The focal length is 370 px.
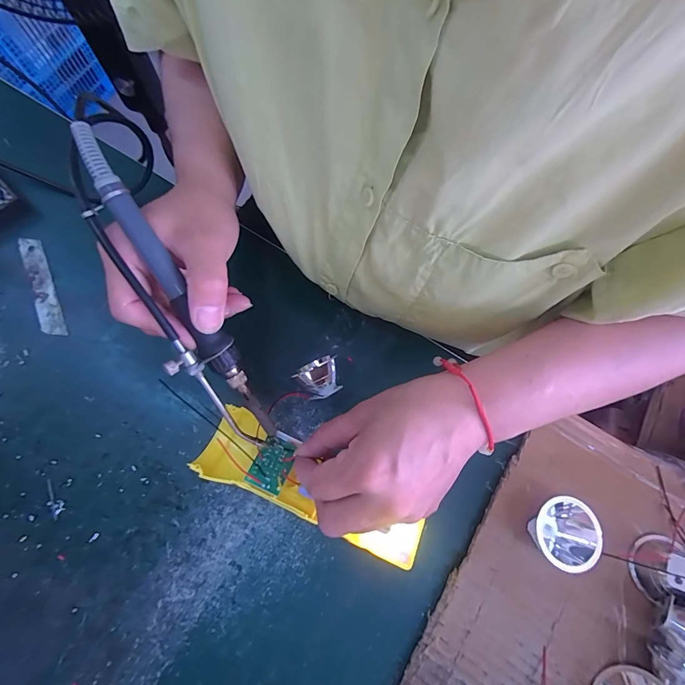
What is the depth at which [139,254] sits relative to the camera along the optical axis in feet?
0.672

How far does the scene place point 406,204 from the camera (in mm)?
193

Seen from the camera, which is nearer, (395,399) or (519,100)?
(519,100)

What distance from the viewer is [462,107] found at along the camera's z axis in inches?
5.74

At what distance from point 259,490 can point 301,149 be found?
21.4cm

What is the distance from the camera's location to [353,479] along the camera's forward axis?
186 millimetres

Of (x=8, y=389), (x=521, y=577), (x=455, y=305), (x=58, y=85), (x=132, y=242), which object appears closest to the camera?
(x=132, y=242)

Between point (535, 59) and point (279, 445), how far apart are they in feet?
0.792

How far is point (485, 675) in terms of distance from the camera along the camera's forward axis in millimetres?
235

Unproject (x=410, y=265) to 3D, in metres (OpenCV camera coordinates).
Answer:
(0.041, -0.047, 0.222)

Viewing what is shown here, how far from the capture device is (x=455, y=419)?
0.200 meters

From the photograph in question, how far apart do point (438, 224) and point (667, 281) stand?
4.29 inches

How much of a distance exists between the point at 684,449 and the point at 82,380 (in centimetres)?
62.3

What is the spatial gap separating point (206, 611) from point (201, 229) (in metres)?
0.247

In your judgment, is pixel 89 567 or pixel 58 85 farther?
pixel 58 85

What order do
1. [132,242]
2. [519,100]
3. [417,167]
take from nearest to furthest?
[519,100]
[417,167]
[132,242]

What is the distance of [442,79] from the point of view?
0.485 ft

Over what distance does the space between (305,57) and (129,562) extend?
32.3 cm

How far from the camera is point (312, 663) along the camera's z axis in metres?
0.241

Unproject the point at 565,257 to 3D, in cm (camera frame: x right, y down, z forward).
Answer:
(11.5, -4.4, 19.1)

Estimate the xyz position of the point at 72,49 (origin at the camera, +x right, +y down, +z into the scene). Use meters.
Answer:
(-0.828, -0.899, 1.129)

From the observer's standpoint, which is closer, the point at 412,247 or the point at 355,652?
the point at 412,247

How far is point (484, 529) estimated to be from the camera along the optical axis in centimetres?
26.2
